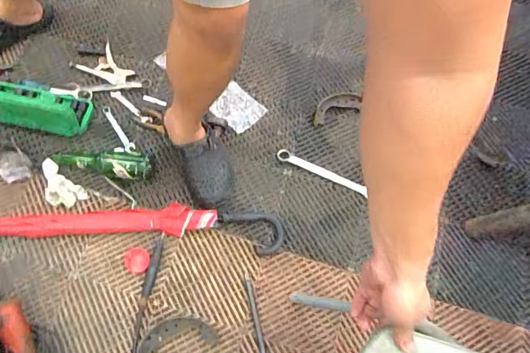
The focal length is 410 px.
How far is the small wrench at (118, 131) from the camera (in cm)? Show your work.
Edge pixels: (103, 108), (131, 151)
Actual size parallel to the image plane ≈ 13.6 cm
Size in the image = sqrt((131 - 103)^2 + (151 - 108)^2) = 51 px
Distance from the camera = focal length * actual size / size in the image = 410 * 13.6 / 51 = 109.3 cm
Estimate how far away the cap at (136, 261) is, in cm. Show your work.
Edge pixels: (137, 246), (137, 275)
Actual size parallel to the image plane ≈ 6.6 cm
Size in the image = 275 - 246 = 29 px
Distance from the camera = focal length * actual size / size in the image = 410 * 6.6 / 29 = 93.3 cm
